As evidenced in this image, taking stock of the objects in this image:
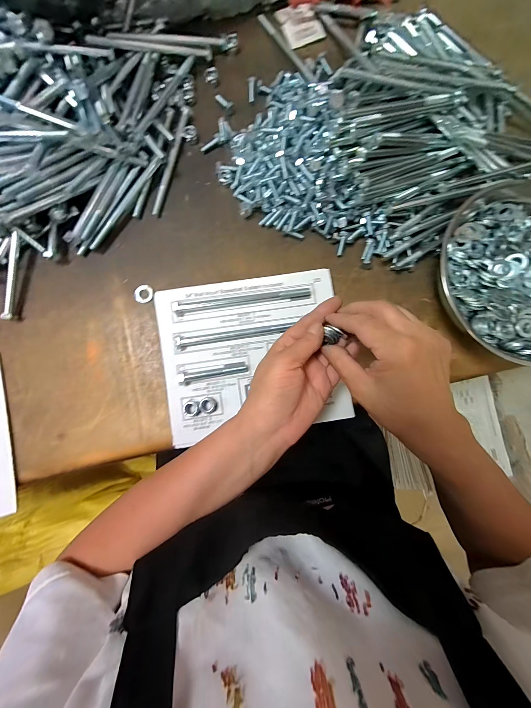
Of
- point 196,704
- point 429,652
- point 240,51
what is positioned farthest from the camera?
point 240,51

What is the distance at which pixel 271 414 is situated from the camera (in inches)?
8.84

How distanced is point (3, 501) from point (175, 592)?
0.960 feet

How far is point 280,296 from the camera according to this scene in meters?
0.355

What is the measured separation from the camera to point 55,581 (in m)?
0.209

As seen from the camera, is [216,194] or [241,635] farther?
[216,194]

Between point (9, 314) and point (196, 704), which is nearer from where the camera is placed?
point (196, 704)

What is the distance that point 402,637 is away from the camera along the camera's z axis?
0.169 metres

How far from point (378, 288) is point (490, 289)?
0.142 meters

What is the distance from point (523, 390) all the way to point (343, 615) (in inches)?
33.69

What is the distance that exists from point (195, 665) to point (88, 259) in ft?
1.360

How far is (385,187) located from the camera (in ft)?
1.215

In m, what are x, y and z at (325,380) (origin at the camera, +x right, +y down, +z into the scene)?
(0.059, 0.026, 0.272)

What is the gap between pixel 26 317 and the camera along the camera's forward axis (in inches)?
14.13

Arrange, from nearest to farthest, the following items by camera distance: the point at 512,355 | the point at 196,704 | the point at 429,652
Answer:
the point at 196,704 → the point at 429,652 → the point at 512,355

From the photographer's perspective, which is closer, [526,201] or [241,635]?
[241,635]

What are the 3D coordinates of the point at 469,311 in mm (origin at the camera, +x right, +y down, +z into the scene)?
(262, -54, 356)

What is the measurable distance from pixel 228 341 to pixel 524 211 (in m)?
0.411

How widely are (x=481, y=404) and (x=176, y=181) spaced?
3.155 ft

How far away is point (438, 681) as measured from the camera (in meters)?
0.152

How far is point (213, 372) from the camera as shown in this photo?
0.344 metres

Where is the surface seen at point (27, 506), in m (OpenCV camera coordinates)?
(-0.543, 0.347, 0.633)

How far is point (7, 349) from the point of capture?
352mm
